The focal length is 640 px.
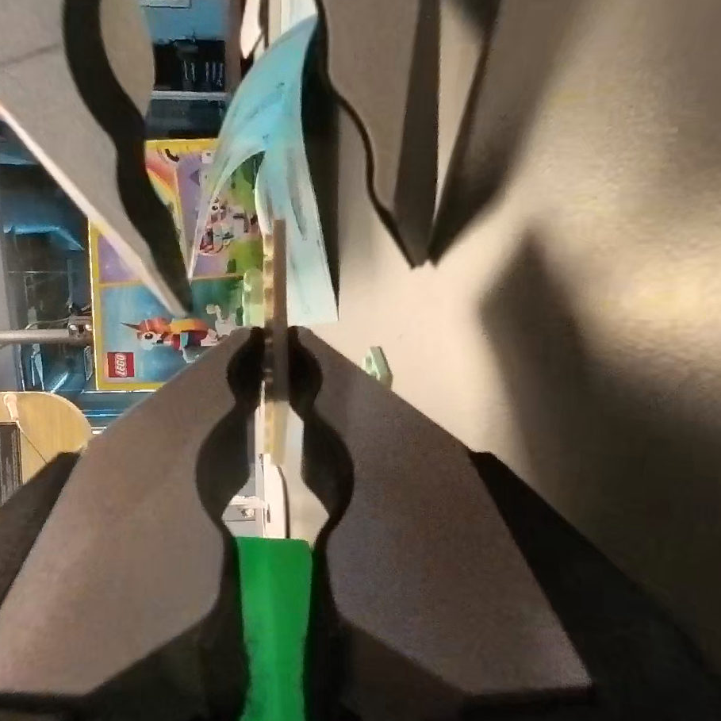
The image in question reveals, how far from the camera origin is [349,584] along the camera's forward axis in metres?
0.07

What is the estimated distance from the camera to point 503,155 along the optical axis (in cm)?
12.2

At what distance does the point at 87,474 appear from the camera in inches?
3.38

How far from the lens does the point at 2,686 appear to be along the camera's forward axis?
2.27 inches

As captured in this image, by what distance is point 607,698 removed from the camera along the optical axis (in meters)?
0.07

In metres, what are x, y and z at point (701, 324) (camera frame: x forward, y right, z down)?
(0.076, 0.036, -0.003)

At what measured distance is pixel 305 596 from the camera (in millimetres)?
296

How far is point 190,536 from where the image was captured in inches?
3.06

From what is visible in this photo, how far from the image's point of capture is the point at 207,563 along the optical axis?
7.4 cm

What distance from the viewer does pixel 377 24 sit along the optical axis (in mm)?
117
